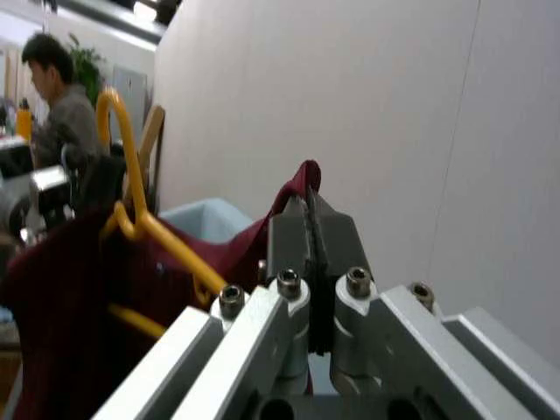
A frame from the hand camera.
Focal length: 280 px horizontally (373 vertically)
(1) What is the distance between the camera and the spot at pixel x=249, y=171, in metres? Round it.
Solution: 1.30 metres
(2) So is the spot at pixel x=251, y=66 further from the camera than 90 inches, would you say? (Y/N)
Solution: N
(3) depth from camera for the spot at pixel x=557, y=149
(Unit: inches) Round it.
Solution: 16 inches
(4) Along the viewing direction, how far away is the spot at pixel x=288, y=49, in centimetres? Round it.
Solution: 108 centimetres
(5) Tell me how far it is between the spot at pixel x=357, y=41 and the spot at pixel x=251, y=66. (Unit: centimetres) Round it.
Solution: 70 centimetres
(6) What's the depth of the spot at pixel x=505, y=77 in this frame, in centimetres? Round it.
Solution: 46 centimetres
